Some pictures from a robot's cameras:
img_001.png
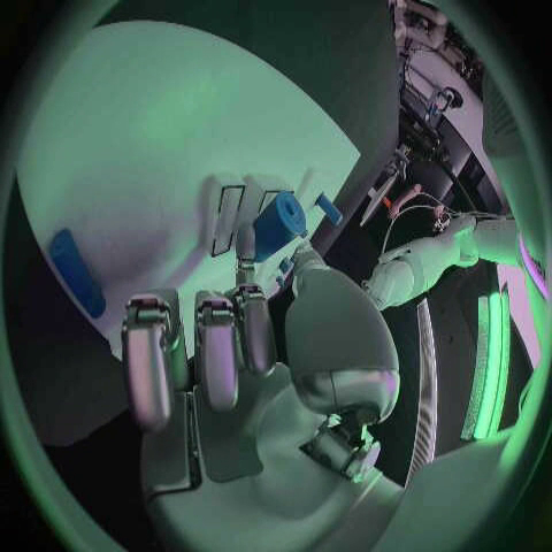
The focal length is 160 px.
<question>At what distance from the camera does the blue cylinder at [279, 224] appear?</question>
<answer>4 inches.</answer>
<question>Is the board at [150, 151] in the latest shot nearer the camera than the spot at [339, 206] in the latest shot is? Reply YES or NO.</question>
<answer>YES.</answer>
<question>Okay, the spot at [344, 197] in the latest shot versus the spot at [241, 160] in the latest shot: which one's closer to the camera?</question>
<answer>The spot at [241, 160] in the latest shot.</answer>
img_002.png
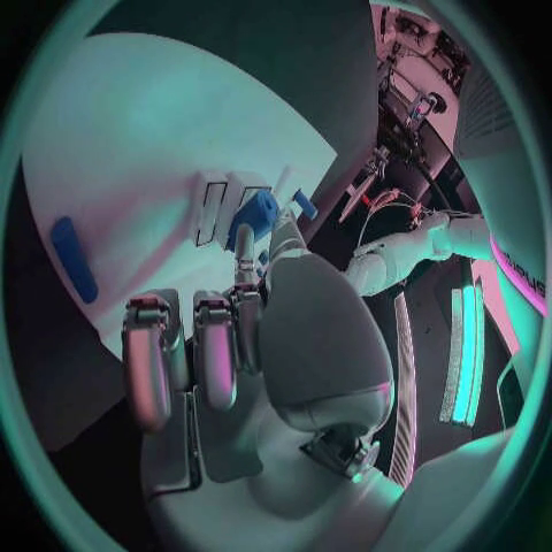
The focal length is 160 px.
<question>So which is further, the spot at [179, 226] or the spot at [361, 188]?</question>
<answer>The spot at [361, 188].</answer>
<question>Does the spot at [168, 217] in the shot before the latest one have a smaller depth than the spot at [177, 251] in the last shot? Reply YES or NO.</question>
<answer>YES.</answer>
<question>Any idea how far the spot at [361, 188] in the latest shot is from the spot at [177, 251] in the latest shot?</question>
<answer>69 inches.</answer>
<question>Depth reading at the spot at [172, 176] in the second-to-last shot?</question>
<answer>3 inches.</answer>
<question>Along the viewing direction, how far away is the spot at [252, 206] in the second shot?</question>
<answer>5 inches.</answer>
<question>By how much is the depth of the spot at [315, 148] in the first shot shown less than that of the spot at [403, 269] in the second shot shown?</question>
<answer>8 inches.</answer>
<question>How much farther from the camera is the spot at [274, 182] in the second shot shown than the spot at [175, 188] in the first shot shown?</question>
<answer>4 inches.</answer>
